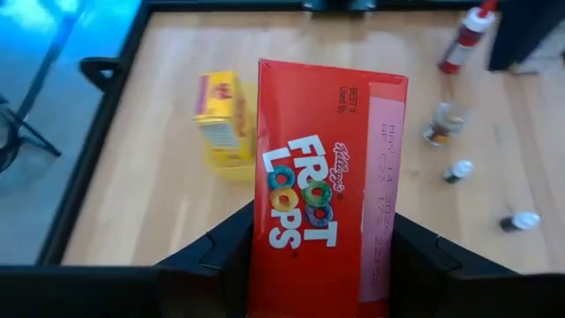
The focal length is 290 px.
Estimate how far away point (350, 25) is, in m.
0.505
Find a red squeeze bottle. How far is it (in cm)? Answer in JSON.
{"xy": [479, 18], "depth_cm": 36.6}
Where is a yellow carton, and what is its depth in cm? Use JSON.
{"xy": [224, 119], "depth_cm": 30.4}
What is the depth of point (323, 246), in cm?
7.4
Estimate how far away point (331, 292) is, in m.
0.073
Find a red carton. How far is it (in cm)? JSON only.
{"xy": [316, 111], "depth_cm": 7.5}
